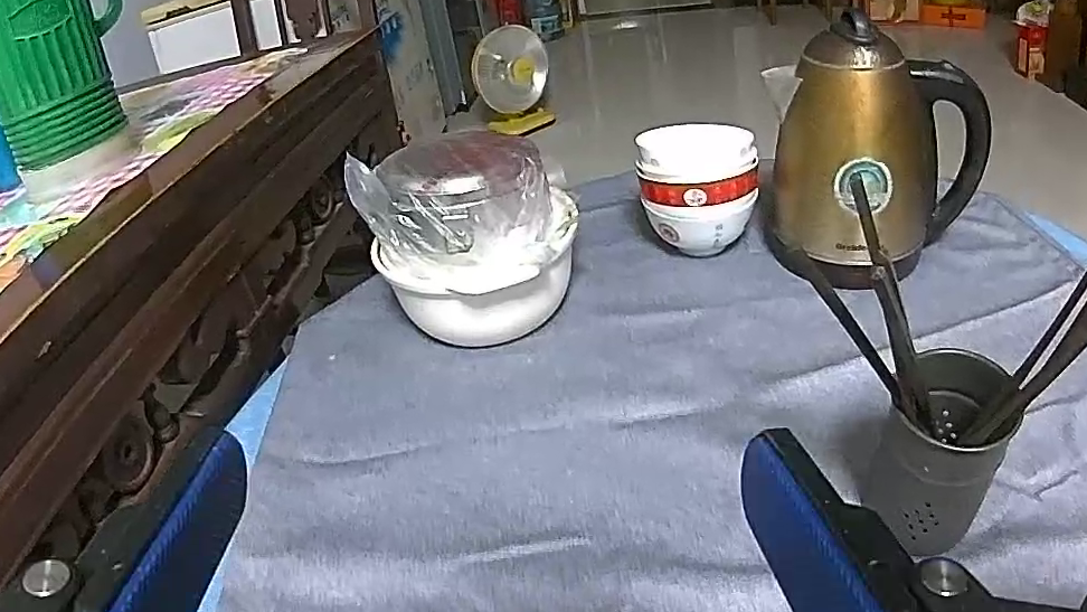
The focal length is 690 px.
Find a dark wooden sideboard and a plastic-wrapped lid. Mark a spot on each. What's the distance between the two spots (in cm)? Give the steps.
Dark wooden sideboard: pixel (144, 322), depth: about 48.8 cm
Plastic-wrapped lid: pixel (474, 196), depth: about 53.5 cm
Difference across the image: about 27.6 cm
Depth difference = 53.5 - 48.8 = 4.7 cm
Total distance = sqrt(difference across the image^2 + depth difference^2) = sqrt(27.6^2 + 4.7^2) = 28.0 cm
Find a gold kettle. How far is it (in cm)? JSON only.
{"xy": [859, 110], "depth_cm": 50.9}
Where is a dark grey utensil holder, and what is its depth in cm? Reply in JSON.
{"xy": [927, 489], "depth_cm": 30.3}
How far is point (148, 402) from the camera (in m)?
0.496
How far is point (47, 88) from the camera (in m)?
0.531
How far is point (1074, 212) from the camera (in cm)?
157.0
